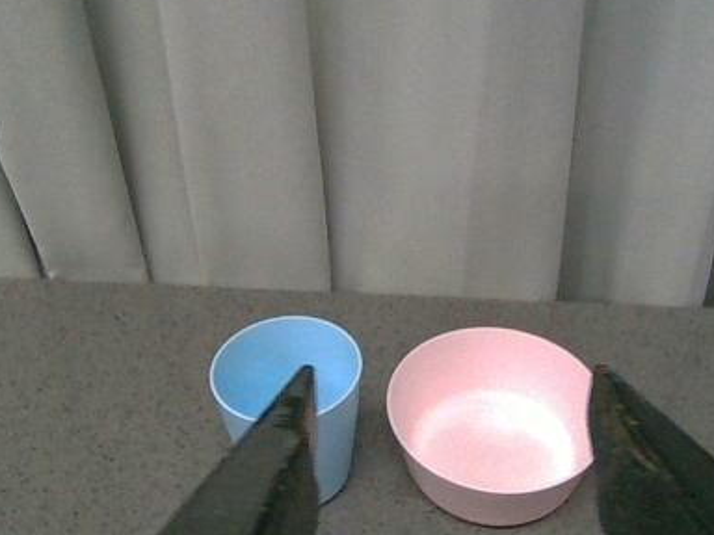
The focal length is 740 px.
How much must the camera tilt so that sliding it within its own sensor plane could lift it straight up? roughly 35°
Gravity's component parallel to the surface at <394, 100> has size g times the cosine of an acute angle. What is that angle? roughly 2°
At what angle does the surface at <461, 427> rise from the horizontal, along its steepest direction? roughly 9°
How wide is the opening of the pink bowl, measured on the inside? roughly 11 centimeters
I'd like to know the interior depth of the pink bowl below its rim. roughly 4 centimeters
